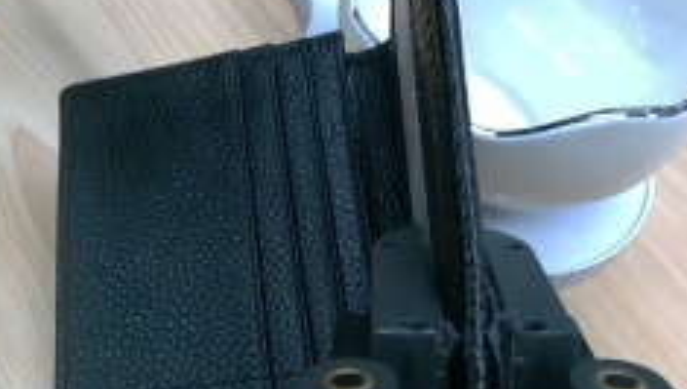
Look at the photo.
Find the distance between pixel (153, 372) and pixel (223, 45). Report lengths in cm. No need to be exact.

17 cm

Say whether pixel (223, 45) sits closer to the lens than pixel (337, 276) does. Answer yes or no.

No

how far away is pixel (92, 191) from pixel (33, 106)
Report lengths in cm. No need to be exact.

8 cm

Depth reading at pixel (603, 241) in cm? No need to be exact.

25 cm

I need to know: is pixel (486, 1) over 40 cm from the camera? Answer yes or no.

No

Where along the depth axis is pixel (33, 106), counting from the camera in cm? No need to be exact.

25 cm

What distance separates pixel (92, 191) from the camera in cm? No need to be exact.

19 cm

Find the distance between pixel (603, 241) and pixel (486, 1). Report lengths in cm. No need to be exact.

11 cm

